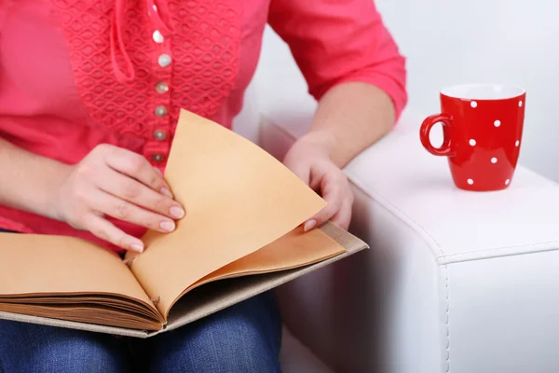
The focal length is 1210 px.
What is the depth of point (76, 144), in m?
1.350
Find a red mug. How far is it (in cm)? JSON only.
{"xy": [479, 133], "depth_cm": 119.9}
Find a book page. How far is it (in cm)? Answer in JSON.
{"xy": [218, 208], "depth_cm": 117.5}
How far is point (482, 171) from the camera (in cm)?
120.7
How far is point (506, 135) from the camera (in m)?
1.199
